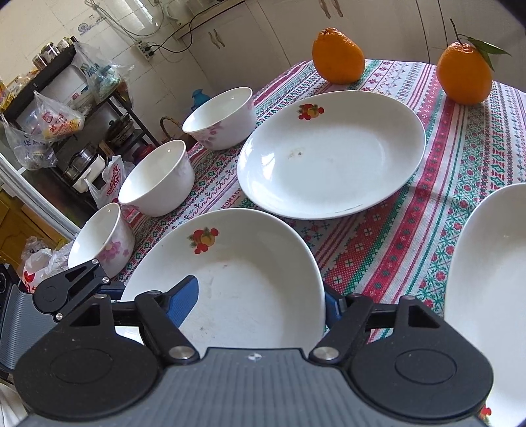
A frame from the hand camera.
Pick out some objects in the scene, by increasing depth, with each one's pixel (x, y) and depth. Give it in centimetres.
white plate: [260, 285], 16.3 cm
white plate: [333, 154], 23.4 cm
white bowl: [162, 181], 24.7 cm
white bowl: [226, 120], 27.3 cm
orange fruit: [337, 59], 27.6 cm
white bowl: [107, 237], 30.3 cm
clear plastic bag: [103, 76], 88.3 cm
metal cooking pot: [78, 164], 104.9 cm
clear plastic bag: [114, 174], 106.4 cm
wicker basket: [184, 138], 106.7 cm
white cabinet: [230, 48], 123.5 cm
blue plastic object: [200, 98], 150.1 cm

